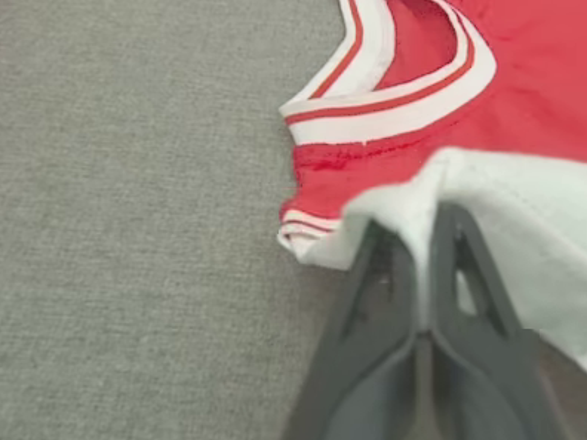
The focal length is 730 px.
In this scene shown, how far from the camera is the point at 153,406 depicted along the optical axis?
0.673ft

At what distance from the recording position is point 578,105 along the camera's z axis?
0.899 feet

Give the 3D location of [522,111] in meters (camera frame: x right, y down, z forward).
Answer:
(0.090, -0.042, 0.274)

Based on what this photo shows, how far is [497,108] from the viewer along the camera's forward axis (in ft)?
0.89

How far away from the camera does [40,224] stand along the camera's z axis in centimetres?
25.0

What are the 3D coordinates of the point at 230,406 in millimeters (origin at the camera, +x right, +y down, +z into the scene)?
(-15, 50, 203)

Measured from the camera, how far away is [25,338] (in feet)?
0.73

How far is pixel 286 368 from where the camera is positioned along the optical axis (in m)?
0.21

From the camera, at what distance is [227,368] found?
0.693ft

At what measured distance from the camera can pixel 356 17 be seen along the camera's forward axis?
34.1 centimetres

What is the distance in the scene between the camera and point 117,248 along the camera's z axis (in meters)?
0.24

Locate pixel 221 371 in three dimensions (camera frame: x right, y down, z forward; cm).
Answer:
(-1.8, 4.2, 21.1)
